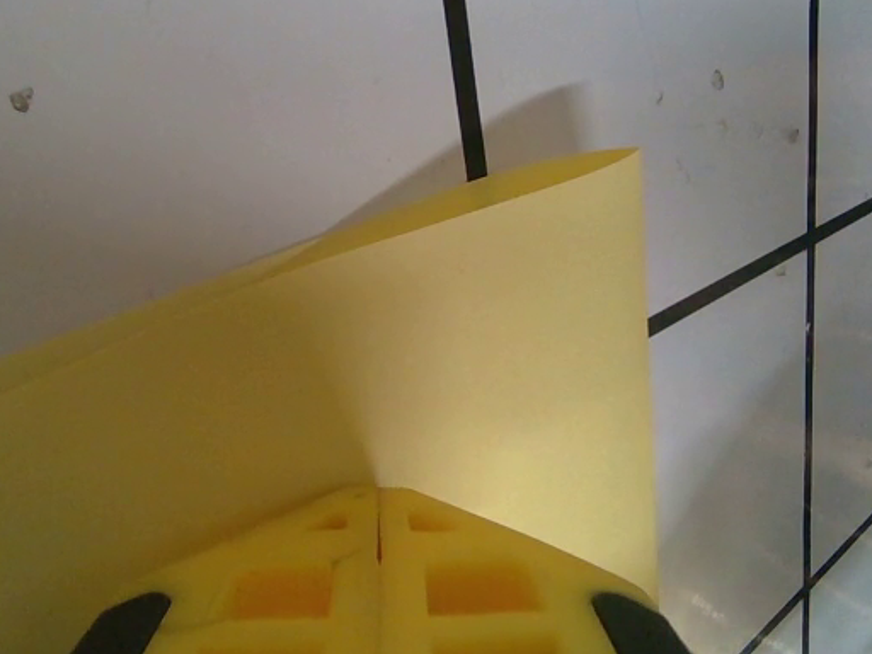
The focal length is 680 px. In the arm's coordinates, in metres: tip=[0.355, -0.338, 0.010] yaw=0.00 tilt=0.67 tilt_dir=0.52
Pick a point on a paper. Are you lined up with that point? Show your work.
Paper: pixel (465, 358)
Going straight down, the gripper lands at: (365, 518)
Error right in the image ≈ 0.014 m
Error up in the image ≈ 0.022 m
Image right, in the arm's axes = (cos(yaw), sin(yaw)) = (cos(0.00), sin(0.00)) = (1.000, 0.000)
Image up, in the arm's axes = (-sin(yaw), cos(yaw)) = (0.000, 1.000)
Move = error right · image right + error up · image up = 0.014 · (1.000, 0.000) + 0.022 · (0.000, 1.000) = (0.014, 0.022) m
Goal = tip + move = (0.355, -0.338) + (0.014, 0.022) = (0.369, -0.316) m
Distance to move = √(0.014² + 0.022²) = 0.026 m
Lined up (within 0.02 m)? 0.026 ≥ 0.02, so no
